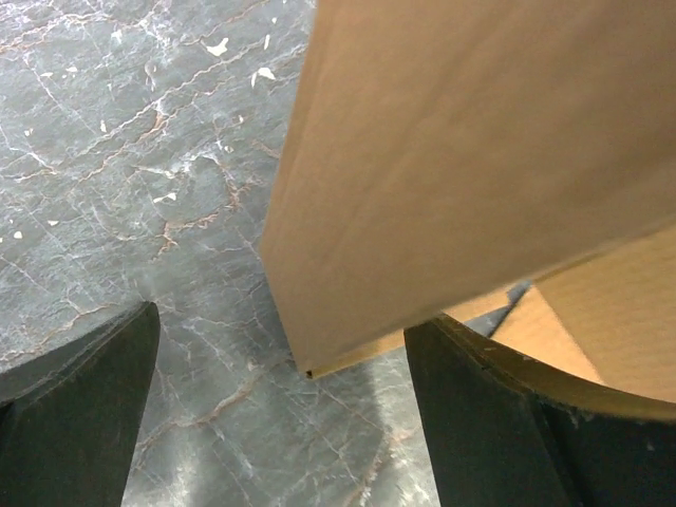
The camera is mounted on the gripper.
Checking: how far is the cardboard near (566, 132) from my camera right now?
around 4.5 centimetres
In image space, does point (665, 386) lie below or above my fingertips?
below
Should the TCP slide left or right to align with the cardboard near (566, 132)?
right
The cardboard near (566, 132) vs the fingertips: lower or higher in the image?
higher
